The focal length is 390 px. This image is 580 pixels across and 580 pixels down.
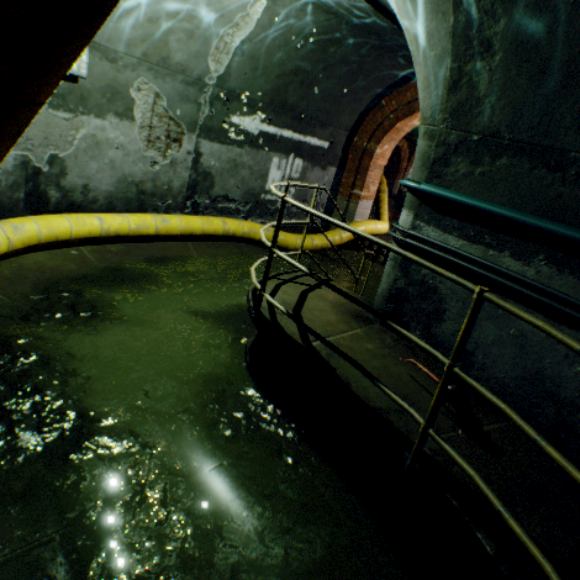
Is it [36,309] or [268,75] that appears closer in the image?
[36,309]

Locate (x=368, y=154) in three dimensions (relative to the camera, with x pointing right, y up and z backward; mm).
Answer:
(2064, 3547, -9914)

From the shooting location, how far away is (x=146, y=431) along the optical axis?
12.3 feet

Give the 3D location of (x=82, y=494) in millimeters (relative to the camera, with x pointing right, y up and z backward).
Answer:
(-1470, -1443, -3092)

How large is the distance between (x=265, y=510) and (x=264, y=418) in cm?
88

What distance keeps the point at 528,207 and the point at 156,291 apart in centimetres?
513

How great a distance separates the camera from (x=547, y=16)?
8.49ft

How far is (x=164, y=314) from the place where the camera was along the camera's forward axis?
18.8 feet

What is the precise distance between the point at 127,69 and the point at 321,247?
5.35 meters

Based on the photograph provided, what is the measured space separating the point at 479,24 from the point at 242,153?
5674 millimetres

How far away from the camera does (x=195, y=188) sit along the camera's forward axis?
303 inches

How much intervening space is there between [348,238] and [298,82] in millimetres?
3925

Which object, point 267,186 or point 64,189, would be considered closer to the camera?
point 64,189

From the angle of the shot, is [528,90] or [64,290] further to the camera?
[64,290]

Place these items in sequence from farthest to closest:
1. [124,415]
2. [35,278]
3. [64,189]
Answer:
[64,189] → [35,278] → [124,415]

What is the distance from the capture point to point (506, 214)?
3275mm

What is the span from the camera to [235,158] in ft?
26.1

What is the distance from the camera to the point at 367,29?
6.12 meters

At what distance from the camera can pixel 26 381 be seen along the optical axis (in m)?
3.79

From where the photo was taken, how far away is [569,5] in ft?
8.00

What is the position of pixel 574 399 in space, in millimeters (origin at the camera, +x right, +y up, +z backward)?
(2272, -863, -3054)

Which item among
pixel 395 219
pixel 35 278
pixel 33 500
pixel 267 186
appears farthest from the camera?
pixel 395 219

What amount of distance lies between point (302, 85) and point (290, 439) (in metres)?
6.90
